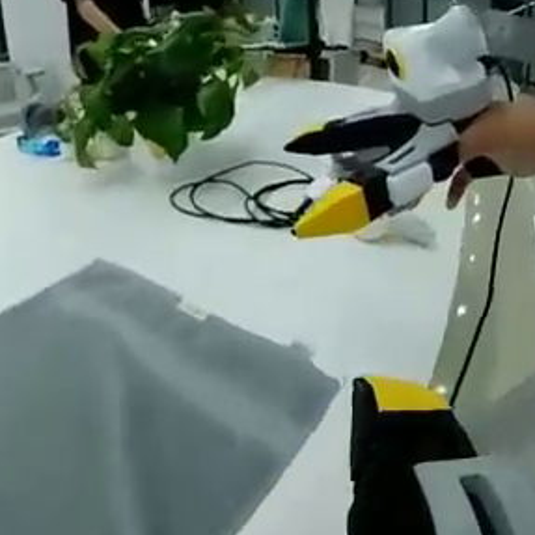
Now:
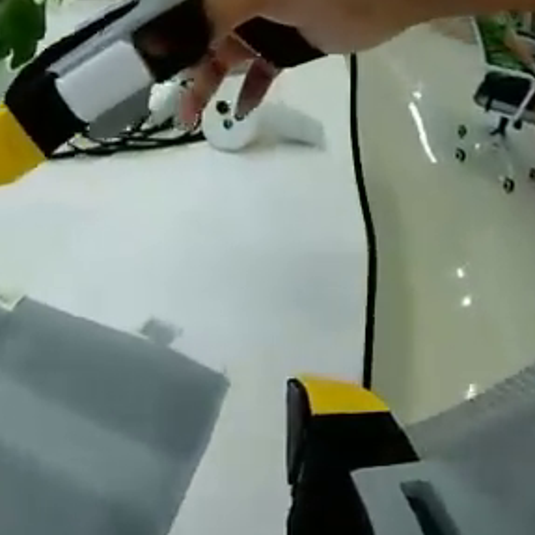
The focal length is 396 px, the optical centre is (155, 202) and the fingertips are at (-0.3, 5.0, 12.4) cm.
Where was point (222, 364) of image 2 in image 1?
[340, 375]
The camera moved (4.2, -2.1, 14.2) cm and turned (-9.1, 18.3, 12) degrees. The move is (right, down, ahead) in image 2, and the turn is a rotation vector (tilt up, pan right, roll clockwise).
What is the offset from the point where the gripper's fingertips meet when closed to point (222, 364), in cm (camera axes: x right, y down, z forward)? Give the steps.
In image 1: (340, 375)
Lens distortion: too large to triangulate
Depth ≈ 22.9 cm
Right of the camera ≈ 4.2 cm
Down from the camera ≈ 10.1 cm
Offset = (right, down, depth) − fingertips = (4.2, 10.1, 22.9) − (-0.3, 5.0, 12.4) = (4.5, 5.1, 10.5) cm
Is that point where the fingertips would close? no
